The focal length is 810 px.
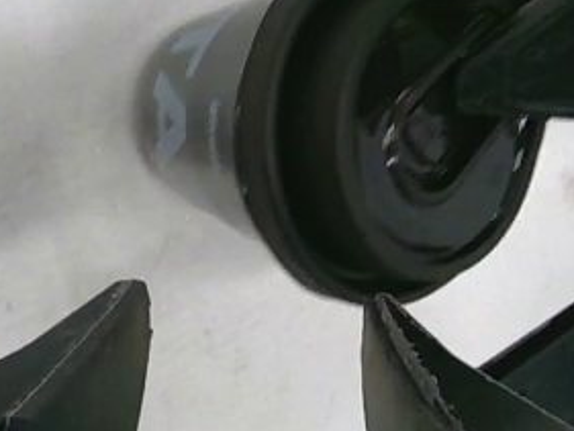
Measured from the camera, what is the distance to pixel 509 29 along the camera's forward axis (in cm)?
18.2

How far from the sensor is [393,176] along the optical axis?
0.18 m

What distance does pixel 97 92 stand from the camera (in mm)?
251

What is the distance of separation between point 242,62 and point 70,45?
8.3cm

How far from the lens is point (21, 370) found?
0.327ft

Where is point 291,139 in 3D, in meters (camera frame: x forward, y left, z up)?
(0.174, -0.001, 0.016)

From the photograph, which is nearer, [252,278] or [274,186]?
[274,186]

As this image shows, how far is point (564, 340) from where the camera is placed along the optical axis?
394mm

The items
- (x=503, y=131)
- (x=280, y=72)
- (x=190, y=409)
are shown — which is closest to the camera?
(x=280, y=72)

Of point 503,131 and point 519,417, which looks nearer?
point 519,417

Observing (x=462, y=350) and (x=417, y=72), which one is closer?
(x=417, y=72)

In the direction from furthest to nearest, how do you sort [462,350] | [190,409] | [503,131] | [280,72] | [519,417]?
[462,350]
[190,409]
[503,131]
[280,72]
[519,417]

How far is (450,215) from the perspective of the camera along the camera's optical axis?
0.622 ft

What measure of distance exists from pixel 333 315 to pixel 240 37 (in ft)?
0.49

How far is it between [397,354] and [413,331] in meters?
0.01

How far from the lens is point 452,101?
0.19 meters

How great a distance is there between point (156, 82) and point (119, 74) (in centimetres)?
1.4

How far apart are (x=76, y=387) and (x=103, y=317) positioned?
0.02 metres

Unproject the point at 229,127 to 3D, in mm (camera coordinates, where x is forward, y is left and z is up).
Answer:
(181, 13, 20)

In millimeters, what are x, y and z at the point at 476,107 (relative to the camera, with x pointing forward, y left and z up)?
(190, -45, 26)

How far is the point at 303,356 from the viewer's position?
309 millimetres

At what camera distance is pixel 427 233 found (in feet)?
0.61

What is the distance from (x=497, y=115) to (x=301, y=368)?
152 millimetres
